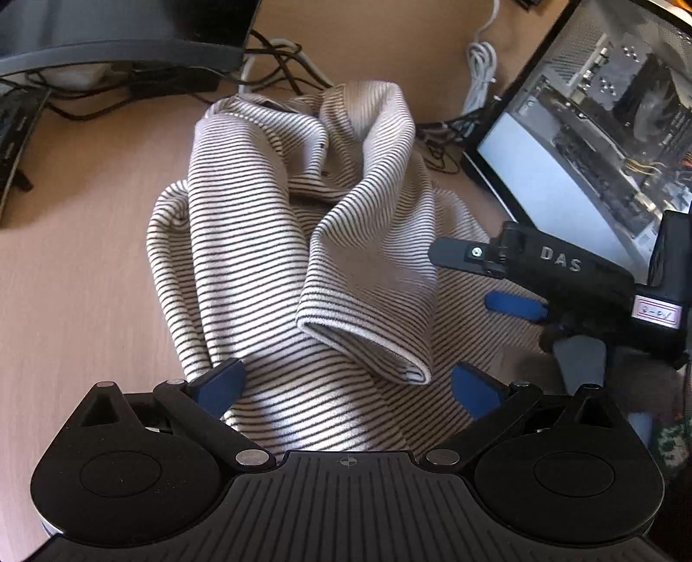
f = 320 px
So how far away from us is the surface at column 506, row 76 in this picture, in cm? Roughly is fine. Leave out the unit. 41
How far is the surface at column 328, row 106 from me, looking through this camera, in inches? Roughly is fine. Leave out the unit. 12
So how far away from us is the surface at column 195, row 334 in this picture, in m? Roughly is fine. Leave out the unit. 0.15
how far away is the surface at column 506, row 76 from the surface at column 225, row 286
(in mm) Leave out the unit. 544
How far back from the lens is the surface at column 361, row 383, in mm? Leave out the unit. 149
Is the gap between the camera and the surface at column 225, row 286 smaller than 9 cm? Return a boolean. False
